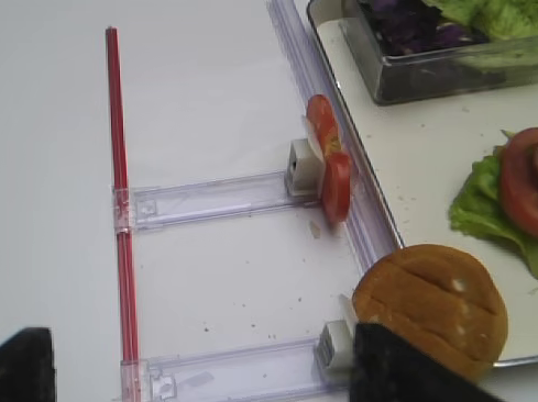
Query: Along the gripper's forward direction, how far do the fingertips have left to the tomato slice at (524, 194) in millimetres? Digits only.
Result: 228
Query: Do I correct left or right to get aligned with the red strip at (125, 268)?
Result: left
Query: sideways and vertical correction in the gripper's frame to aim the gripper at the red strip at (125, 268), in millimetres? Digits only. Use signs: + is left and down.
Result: [50, 89]
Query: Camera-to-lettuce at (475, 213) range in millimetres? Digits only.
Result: 371
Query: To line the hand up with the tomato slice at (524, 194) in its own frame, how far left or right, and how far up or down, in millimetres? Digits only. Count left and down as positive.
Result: [-209, 31]
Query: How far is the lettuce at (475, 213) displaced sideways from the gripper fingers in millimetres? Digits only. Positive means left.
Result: -191
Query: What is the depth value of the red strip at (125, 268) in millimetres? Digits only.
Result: 380
